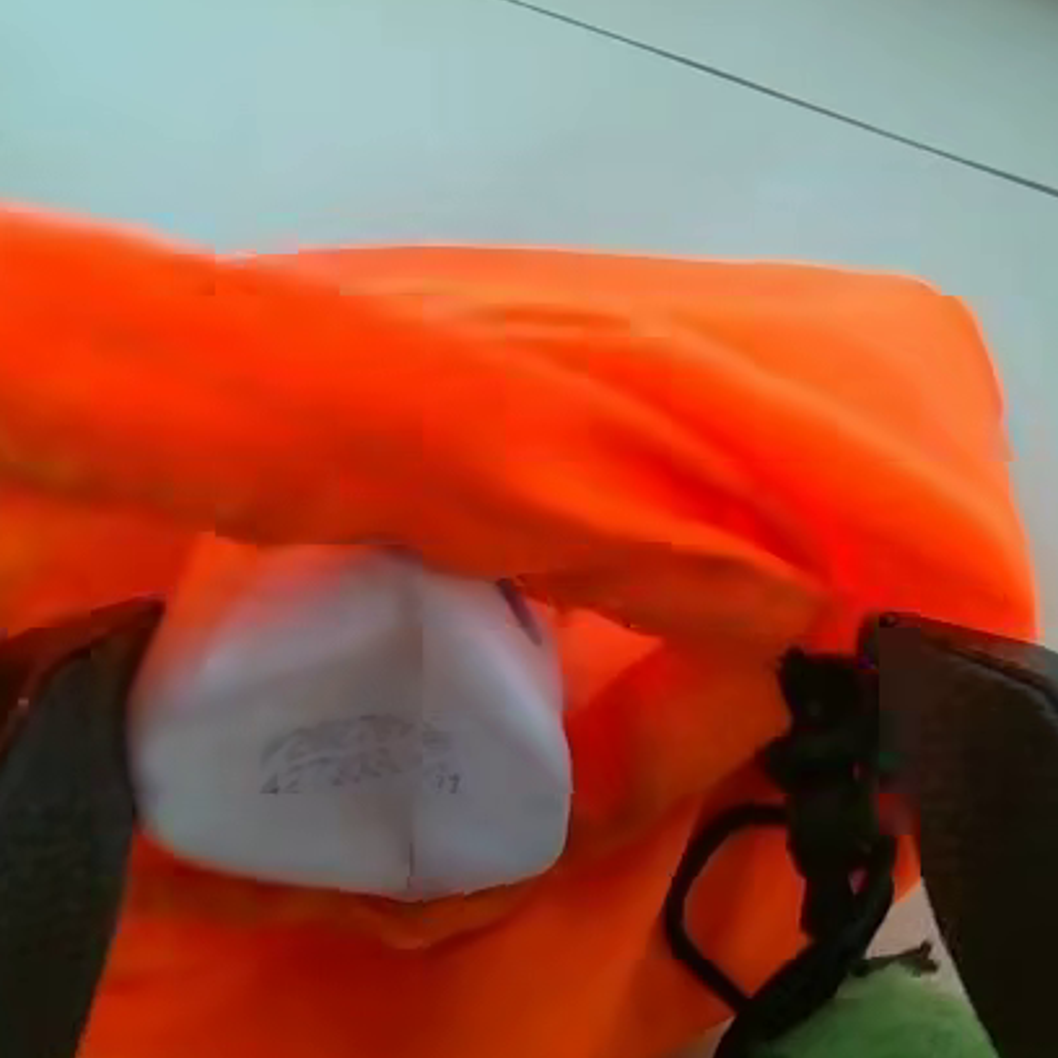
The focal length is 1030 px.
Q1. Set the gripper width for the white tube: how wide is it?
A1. 1.5 inches

